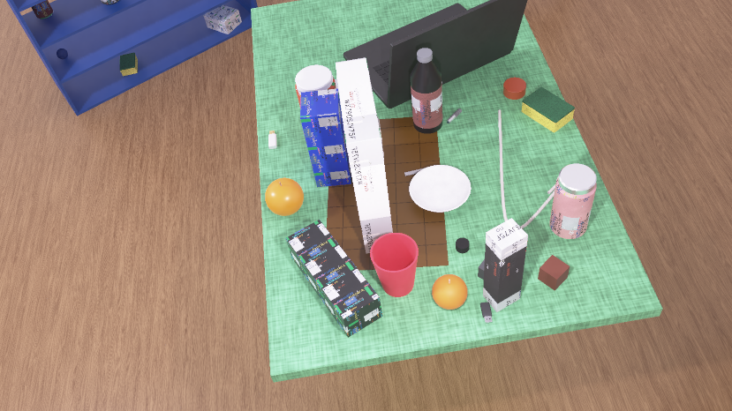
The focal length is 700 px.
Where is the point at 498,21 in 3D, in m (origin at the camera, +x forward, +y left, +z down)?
(1.484, -0.281, -0.390)

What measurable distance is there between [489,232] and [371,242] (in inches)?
10.78

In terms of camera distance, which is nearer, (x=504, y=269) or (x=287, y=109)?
(x=504, y=269)

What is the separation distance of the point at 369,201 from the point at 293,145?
0.375m

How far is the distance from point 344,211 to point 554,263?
1.361ft

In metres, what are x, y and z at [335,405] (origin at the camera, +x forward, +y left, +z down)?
(1.950, 0.086, 0.557)

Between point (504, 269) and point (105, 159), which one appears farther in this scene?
point (105, 159)

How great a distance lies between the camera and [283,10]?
1823mm

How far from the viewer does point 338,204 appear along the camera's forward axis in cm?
139.5

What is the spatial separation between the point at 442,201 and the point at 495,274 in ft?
0.891

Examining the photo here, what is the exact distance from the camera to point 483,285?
120.4 centimetres

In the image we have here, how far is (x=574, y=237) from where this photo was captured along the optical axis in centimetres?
127.7

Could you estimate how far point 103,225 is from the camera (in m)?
2.450

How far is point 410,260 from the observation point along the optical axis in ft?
4.070

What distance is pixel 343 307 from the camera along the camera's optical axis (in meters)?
1.169

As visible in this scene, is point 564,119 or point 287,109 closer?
point 564,119

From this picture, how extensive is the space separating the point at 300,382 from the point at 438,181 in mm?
885

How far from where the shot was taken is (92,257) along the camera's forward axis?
2367mm

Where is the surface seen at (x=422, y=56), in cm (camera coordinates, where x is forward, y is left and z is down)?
(135.5, -11.0, -29.0)

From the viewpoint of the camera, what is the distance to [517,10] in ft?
4.878

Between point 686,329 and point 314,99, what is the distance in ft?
4.359

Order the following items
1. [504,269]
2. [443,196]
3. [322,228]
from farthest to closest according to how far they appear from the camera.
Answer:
[443,196]
[322,228]
[504,269]

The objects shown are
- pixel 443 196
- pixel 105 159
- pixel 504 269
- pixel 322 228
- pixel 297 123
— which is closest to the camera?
pixel 504 269
